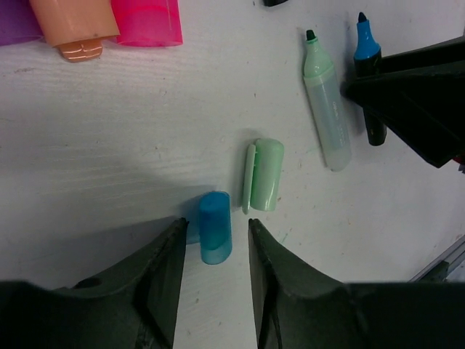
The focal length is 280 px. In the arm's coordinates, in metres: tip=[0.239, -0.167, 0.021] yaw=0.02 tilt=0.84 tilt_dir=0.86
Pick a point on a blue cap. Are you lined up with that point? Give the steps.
Blue cap: at (215, 211)
Spot straight below the gripper: (221, 223)
Error right in the picture ≈ -0.005 m
Error up in the picture ≈ 0.009 m
Picture right, in the arm's axes = (cos(yaw), sin(yaw)) = (cos(0.02), sin(0.02)) = (1.000, 0.020)
Picture up, in the arm's axes = (-sin(yaw), cos(yaw)) = (-0.020, 1.000)
Move = error right × picture right + error up × picture up = -0.005 × (1.000, 0.020) + 0.009 × (-0.020, 1.000) = (-0.005, 0.009) m
Target = tip + move = (0.239, -0.167) + (-0.005, 0.009) = (0.234, -0.158) m
Length of the move = √((-0.005)² + 0.009²) = 0.010 m
Lined up (within 0.02 m)? 0.010 < 0.02, so yes
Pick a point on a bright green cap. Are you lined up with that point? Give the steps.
Bright green cap: at (265, 154)
Spot straight below the gripper: (221, 223)
Error right in the picture ≈ 0.030 m
Error up in the picture ≈ 0.034 m
Picture right, in the arm's axes = (cos(yaw), sin(yaw)) = (cos(0.02), sin(0.02)) = (1.000, 0.020)
Picture up, in the arm's axes = (-sin(yaw), cos(yaw)) = (-0.020, 1.000)
Move = error right × picture right + error up × picture up = 0.030 × (1.000, 0.020) + 0.034 × (-0.020, 1.000) = (0.029, 0.035) m
Target = tip + move = (0.239, -0.167) + (0.029, 0.035) = (0.268, -0.132) m
Length of the move = √(0.029² + 0.035²) = 0.045 m
Lined up (within 0.02 m)? 0.045 ≥ 0.02, so no
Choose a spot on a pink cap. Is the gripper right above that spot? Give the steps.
Pink cap: at (149, 23)
Spot straight below the gripper: (221, 223)
Error right in the picture ≈ -0.032 m
Error up in the picture ≈ 0.091 m
Picture right, in the arm's axes = (cos(yaw), sin(yaw)) = (cos(0.02), sin(0.02)) = (1.000, 0.020)
Picture up, in the arm's axes = (-sin(yaw), cos(yaw)) = (-0.020, 1.000)
Move = error right × picture right + error up × picture up = -0.032 × (1.000, 0.020) + 0.091 × (-0.020, 1.000) = (-0.034, 0.090) m
Target = tip + move = (0.239, -0.167) + (-0.034, 0.090) = (0.205, -0.077) m
Length of the move = √((-0.034)² + 0.090²) = 0.096 m
Lined up (within 0.02 m)? 0.096 ≥ 0.02, so no
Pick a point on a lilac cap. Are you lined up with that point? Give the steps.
Lilac cap: at (19, 27)
Spot straight below the gripper: (221, 223)
Error right in the picture ≈ -0.072 m
Error up in the picture ≈ 0.083 m
Picture right, in the arm's axes = (cos(yaw), sin(yaw)) = (cos(0.02), sin(0.02)) = (1.000, 0.020)
Picture up, in the arm's axes = (-sin(yaw), cos(yaw)) = (-0.020, 1.000)
Move = error right × picture right + error up × picture up = -0.072 × (1.000, 0.020) + 0.083 × (-0.020, 1.000) = (-0.074, 0.082) m
Target = tip + move = (0.239, -0.167) + (-0.074, 0.082) = (0.165, -0.085) m
Length of the move = √((-0.074)² + 0.082²) = 0.110 m
Lined up (within 0.02 m)? 0.110 ≥ 0.02, so no
